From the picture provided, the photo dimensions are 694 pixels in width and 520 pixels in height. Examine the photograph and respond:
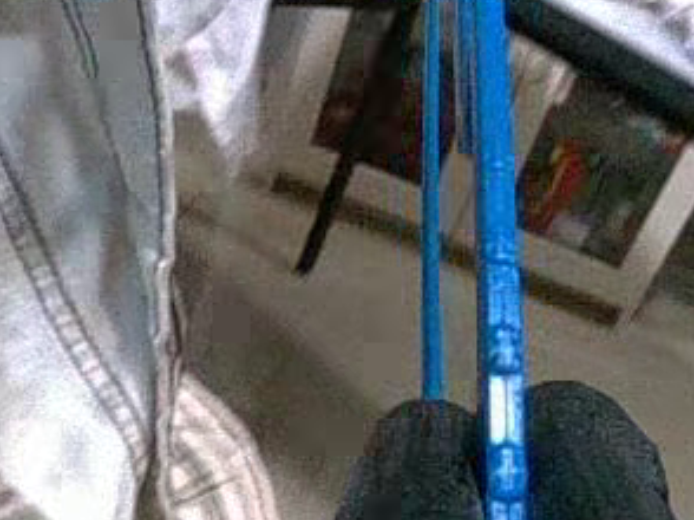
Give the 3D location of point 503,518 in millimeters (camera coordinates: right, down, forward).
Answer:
(13, 21, 75)

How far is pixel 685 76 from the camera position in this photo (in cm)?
49.1

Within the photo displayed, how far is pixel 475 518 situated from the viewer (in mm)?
71

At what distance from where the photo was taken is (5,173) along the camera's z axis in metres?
0.261

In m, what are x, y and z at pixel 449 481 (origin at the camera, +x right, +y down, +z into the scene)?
(0.008, 0.018, 0.075)

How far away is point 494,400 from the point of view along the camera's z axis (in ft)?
0.279

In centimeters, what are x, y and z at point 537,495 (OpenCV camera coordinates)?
(1.6, 2.0, 7.8)

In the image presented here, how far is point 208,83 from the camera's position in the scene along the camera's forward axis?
682mm

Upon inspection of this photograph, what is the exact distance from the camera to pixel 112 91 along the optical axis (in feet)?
0.827

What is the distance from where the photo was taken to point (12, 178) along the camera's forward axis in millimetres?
262

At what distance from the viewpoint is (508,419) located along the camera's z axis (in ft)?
0.272

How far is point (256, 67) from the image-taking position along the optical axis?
2.227 feet
